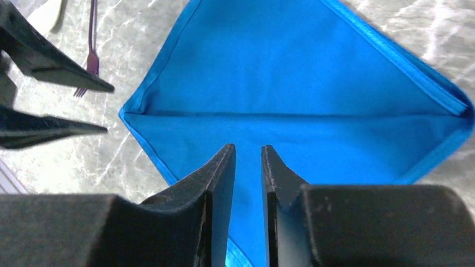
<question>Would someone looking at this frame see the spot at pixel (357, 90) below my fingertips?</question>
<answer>No.</answer>
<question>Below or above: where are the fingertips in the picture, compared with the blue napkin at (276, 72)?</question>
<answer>Below.</answer>
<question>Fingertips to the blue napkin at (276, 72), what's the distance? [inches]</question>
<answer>4 in.</answer>
